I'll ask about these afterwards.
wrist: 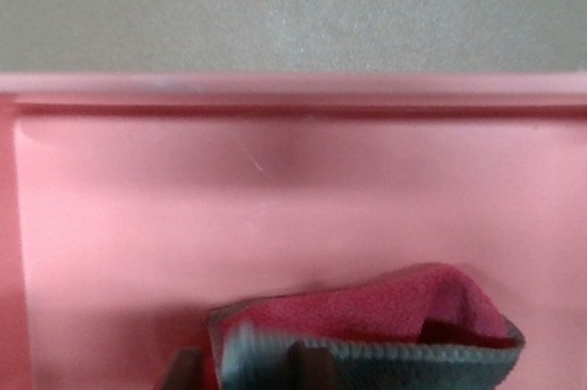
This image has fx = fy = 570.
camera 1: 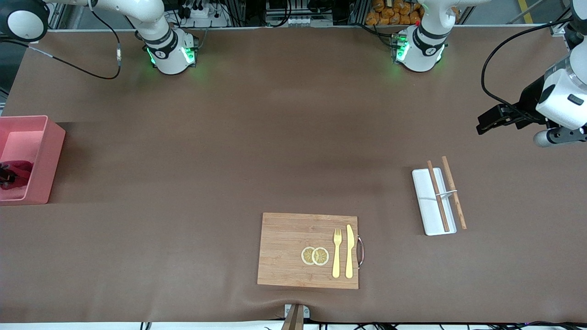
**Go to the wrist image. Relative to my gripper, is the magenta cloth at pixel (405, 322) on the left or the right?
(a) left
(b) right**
b

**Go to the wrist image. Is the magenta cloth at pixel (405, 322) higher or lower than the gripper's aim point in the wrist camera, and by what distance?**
0.3 inches up.

